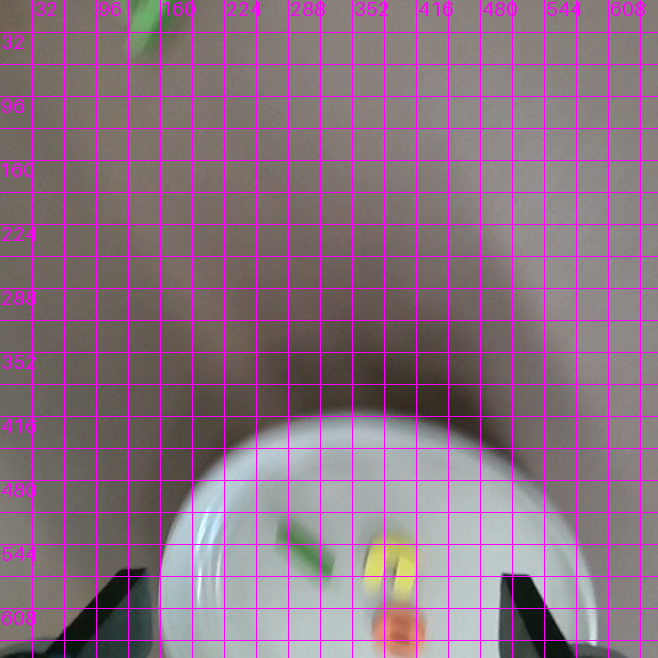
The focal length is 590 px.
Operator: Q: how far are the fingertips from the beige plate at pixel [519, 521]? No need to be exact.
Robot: ~13 centimetres
